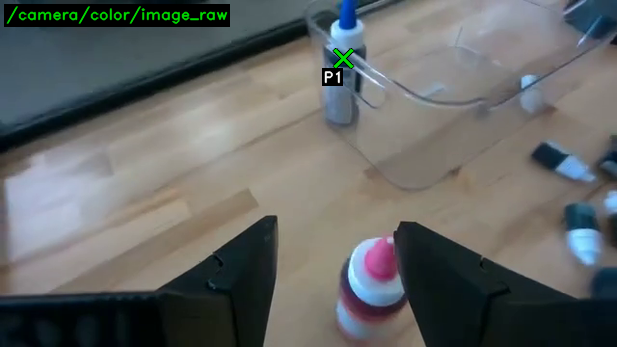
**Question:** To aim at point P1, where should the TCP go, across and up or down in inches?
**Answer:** 0.5 inches right, then 2.3 inches up

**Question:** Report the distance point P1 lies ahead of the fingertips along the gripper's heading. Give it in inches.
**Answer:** 5.9 inches

